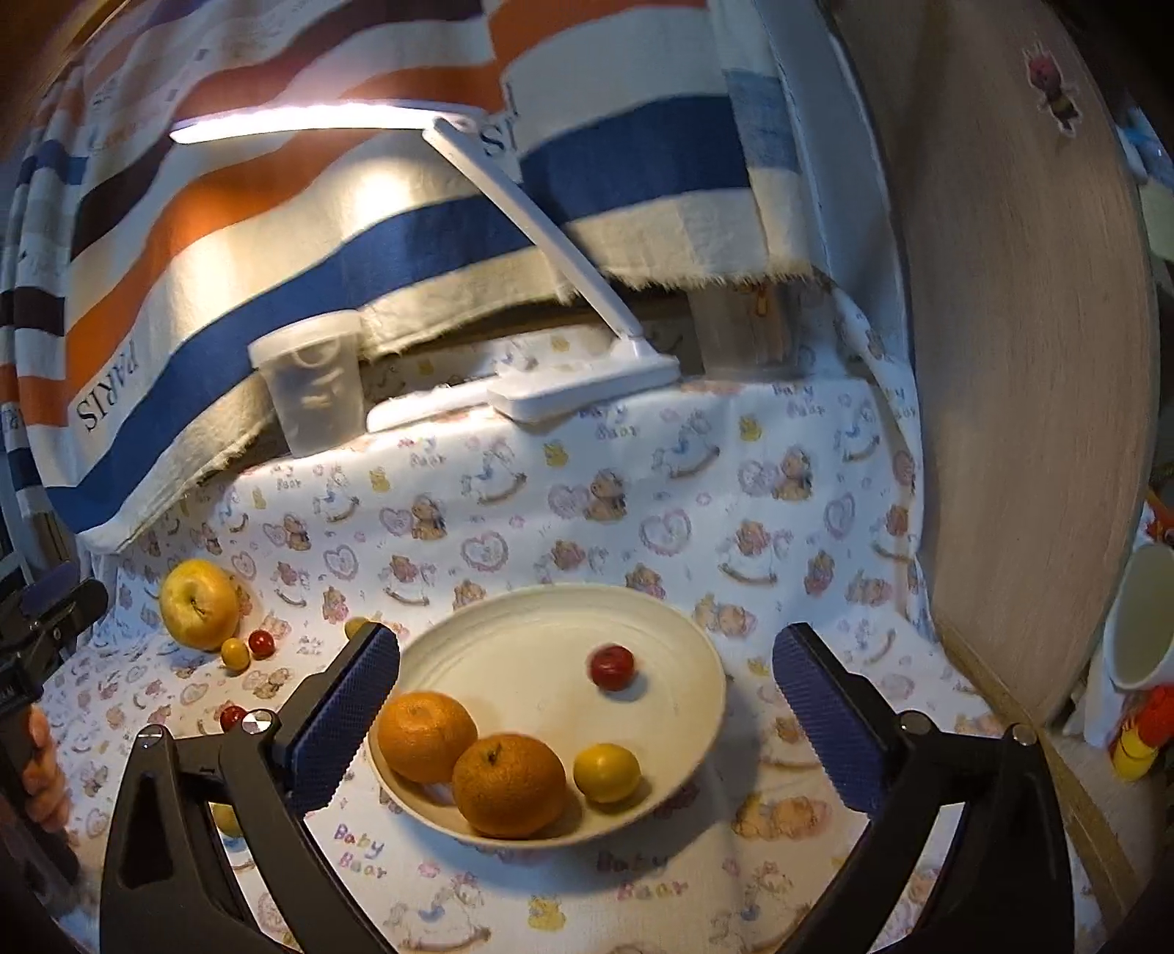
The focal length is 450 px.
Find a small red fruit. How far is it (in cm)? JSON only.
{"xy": [609, 667], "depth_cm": 23.6}
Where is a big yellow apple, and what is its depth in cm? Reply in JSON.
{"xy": [210, 610], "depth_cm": 28.9}
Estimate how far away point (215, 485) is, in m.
0.32
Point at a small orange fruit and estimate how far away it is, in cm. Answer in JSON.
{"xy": [425, 730], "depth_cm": 18.0}
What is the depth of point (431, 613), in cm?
33.7
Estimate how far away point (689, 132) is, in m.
0.19
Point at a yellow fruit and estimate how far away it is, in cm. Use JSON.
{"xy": [605, 770], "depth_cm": 16.8}
